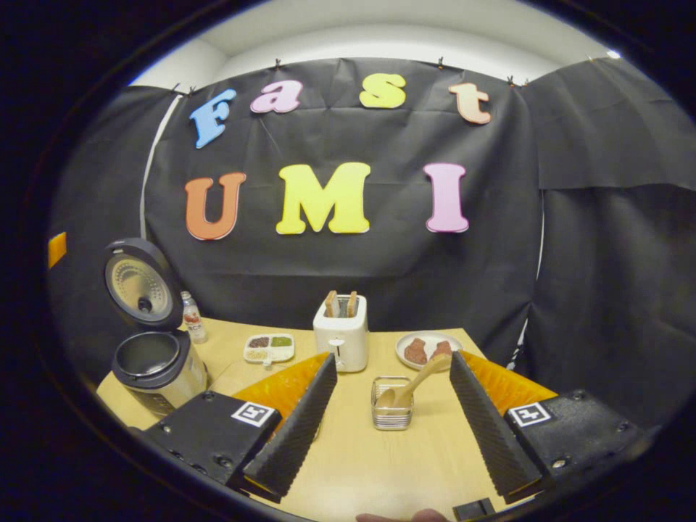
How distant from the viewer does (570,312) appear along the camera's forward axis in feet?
1.834

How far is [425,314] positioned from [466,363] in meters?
0.827

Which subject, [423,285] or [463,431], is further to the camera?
[423,285]

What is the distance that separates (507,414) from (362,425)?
0.424m

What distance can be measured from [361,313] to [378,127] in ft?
2.651

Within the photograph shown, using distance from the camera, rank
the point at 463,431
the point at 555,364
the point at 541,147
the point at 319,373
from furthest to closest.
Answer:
1. the point at 541,147
2. the point at 555,364
3. the point at 463,431
4. the point at 319,373

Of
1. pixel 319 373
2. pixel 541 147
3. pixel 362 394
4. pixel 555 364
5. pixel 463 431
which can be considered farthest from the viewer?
pixel 541 147

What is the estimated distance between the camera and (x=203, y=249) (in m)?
0.895

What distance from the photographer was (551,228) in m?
0.692

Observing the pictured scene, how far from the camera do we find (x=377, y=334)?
0.756 metres

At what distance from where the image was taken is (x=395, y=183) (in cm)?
84.5

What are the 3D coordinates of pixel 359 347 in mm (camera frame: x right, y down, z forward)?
(21, 236, 531)

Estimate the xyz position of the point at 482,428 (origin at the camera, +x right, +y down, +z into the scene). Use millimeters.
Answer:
(53, 83, 63)

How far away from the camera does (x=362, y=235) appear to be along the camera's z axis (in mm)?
875

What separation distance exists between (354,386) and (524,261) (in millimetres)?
865

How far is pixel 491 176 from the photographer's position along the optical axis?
0.784 meters

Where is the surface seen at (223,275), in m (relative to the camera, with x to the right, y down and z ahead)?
(-0.543, 0.064, 0.909)

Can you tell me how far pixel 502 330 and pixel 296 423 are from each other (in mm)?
1088

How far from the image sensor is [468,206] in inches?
31.83

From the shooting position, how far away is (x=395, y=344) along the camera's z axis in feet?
2.220

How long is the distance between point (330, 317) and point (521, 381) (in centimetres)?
53.9

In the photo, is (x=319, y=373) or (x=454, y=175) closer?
(x=319, y=373)

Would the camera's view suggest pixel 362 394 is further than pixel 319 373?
Yes
